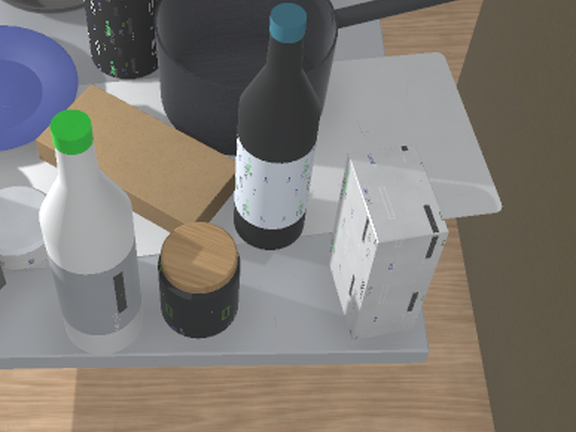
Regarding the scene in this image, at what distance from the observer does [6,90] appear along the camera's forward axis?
110.9 centimetres

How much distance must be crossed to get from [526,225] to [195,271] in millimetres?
784

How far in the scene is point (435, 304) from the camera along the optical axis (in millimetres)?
1825

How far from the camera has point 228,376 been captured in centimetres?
171.4

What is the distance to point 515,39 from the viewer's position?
1557 millimetres

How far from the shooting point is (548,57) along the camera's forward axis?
1.41 m

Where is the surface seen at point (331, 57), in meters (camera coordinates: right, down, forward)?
(0.047, -0.171, 1.037)

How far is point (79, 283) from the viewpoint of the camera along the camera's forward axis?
828 millimetres

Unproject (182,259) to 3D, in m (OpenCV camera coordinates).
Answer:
(-0.096, 0.040, 0.886)

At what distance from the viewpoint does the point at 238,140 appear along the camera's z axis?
0.91 meters

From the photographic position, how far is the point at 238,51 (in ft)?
3.84

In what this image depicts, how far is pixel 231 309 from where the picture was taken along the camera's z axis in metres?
0.94

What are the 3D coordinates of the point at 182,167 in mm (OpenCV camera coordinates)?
(-112, -52, 1027)
